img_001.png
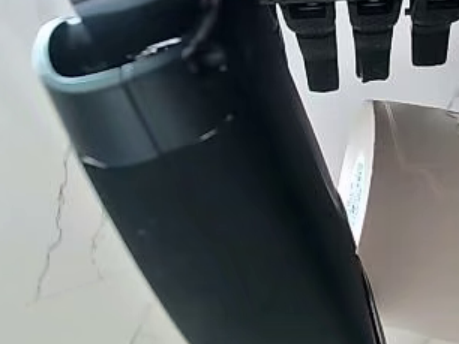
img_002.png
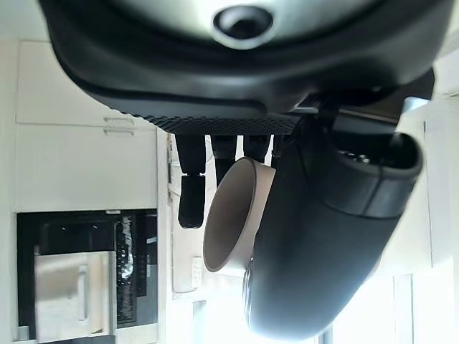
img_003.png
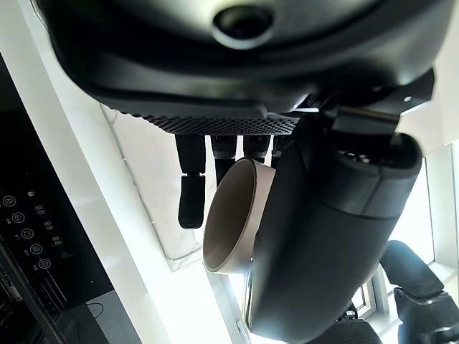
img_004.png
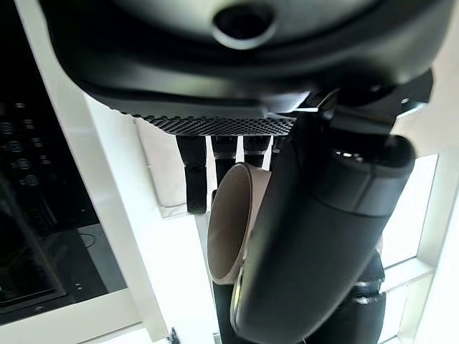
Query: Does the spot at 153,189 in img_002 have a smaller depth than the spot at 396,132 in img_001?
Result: No
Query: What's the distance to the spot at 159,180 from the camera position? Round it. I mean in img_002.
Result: 106 cm
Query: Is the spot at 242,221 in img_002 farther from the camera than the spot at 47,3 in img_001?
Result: No
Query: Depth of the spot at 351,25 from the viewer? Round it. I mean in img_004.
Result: 4 cm
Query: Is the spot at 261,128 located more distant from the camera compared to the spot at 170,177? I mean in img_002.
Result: No
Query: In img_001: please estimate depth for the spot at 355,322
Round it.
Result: 9 cm
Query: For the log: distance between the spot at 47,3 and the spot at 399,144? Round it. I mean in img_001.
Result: 87 cm
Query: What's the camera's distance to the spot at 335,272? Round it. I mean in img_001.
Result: 8 cm
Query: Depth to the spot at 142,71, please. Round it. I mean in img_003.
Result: 5 cm
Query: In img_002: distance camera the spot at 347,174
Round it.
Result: 5 cm
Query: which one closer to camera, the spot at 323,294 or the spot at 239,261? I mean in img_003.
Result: The spot at 323,294
